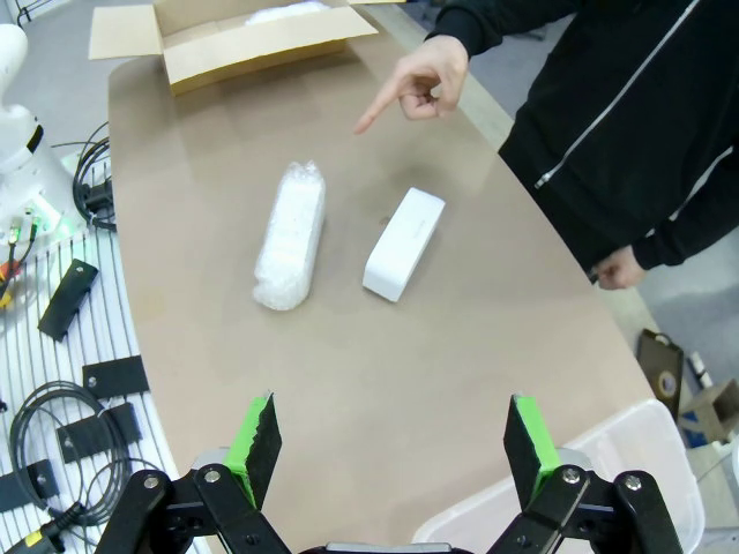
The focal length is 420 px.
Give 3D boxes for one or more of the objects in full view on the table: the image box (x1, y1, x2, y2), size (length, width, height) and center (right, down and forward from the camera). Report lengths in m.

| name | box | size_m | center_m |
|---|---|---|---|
| bubble wrapped package | [253, 162, 326, 310] | [0.178, 0.059, 0.079] | [-0.087, -0.040, 0.496] |
| white box | [363, 188, 445, 302] | [0.130, 0.051, 0.072] | [0.040, -0.032, 0.509] |

